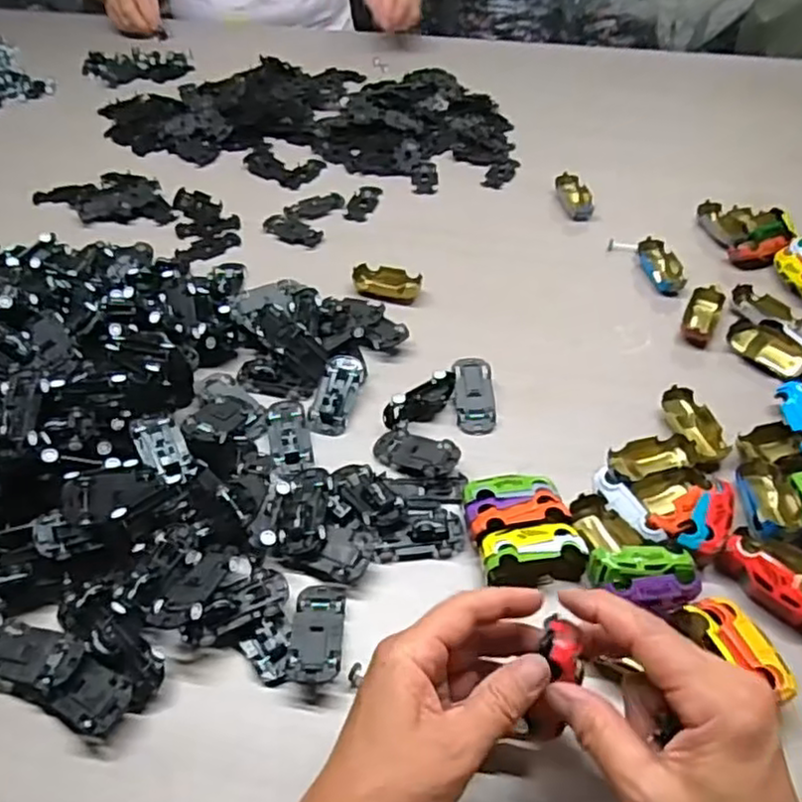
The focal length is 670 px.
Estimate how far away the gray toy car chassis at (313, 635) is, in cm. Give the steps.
Edges: (320, 585), (312, 685)
Actual span ≈ 5.9 cm
Apparent span = √((320 - 312)² + (685 - 585)²) = 100 px
Depth = focal length × actual span / apparent span = 670 × 5.9 / 100 = 39.5 cm
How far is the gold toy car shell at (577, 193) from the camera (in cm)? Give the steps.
Edges: (561, 173), (588, 220)
Actual span ≈ 5.8 cm
Apparent span = √((588 - 561)² + (220 - 173)²) = 54 px
Depth = focal length × actual span / apparent span = 670 × 5.8 / 54 = 72.0 cm
